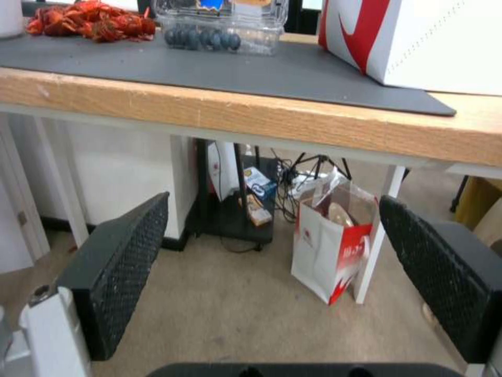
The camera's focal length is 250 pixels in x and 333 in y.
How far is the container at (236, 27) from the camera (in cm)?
38.8
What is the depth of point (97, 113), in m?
0.243
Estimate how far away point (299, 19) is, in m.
2.398
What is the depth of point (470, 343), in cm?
7.5
